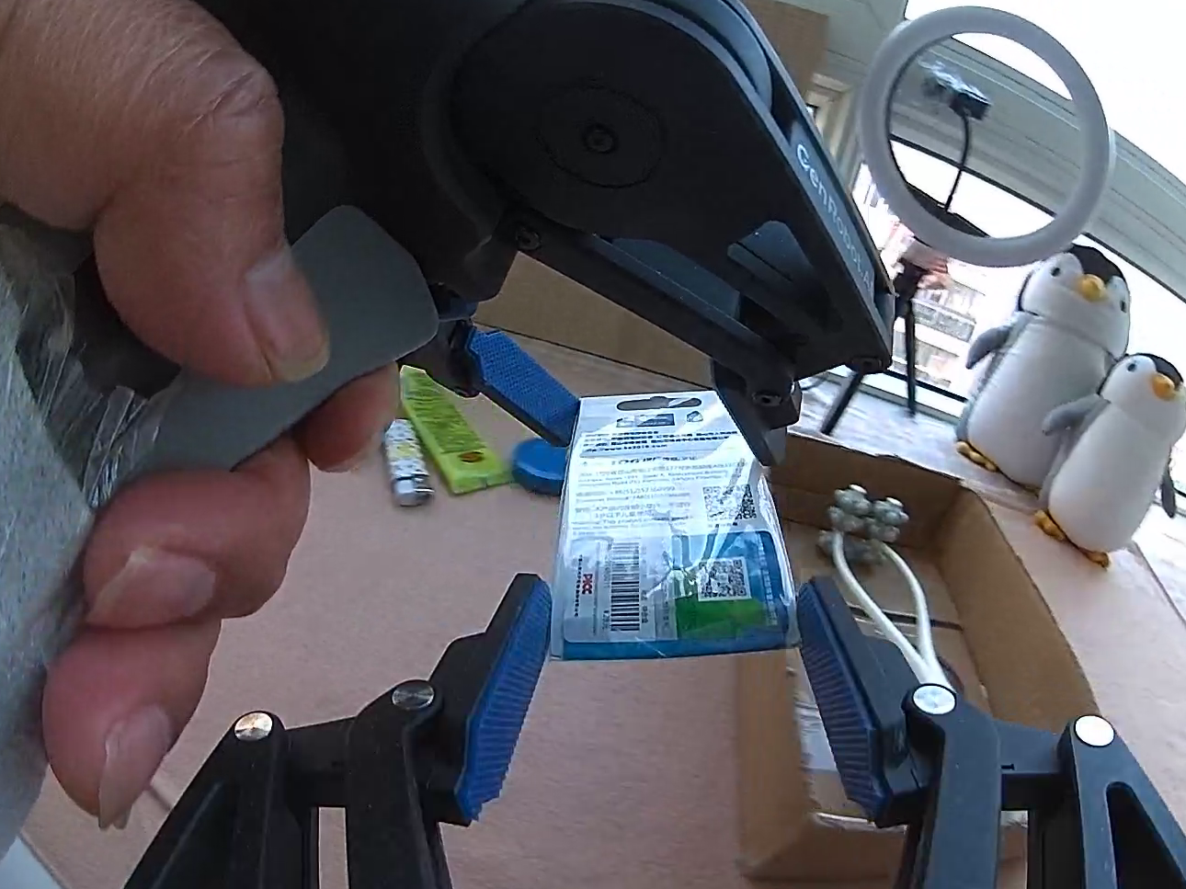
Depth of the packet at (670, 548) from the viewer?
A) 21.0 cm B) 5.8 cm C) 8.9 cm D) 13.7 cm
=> D) 13.7 cm
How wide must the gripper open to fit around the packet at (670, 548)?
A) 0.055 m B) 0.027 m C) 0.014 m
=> A) 0.055 m
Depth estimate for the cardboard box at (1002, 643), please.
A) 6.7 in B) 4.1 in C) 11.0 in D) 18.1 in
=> C) 11.0 in
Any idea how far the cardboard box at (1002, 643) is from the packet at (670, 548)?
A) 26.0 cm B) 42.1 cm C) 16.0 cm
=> A) 26.0 cm
